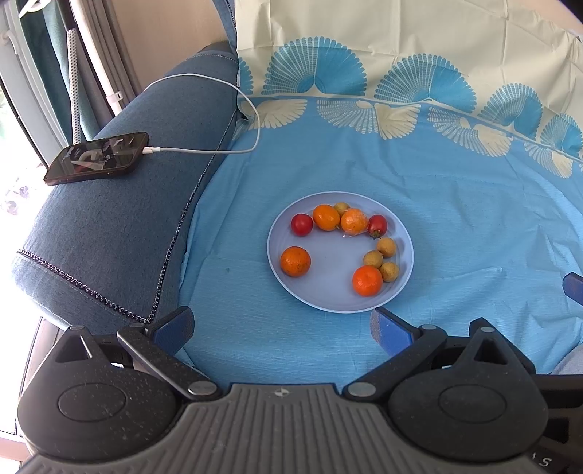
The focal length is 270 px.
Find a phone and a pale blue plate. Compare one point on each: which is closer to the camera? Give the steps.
Phone: at (98, 158), depth ≈ 27.8 cm
Pale blue plate: at (292, 292), depth ≈ 31.5 cm
Depths: 27.8 < 31.5
Answer: phone
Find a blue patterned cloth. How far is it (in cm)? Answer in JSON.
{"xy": [456, 237], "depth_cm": 37.3}
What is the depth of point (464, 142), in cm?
51.6
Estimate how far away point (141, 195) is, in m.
0.297
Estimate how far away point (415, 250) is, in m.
0.368
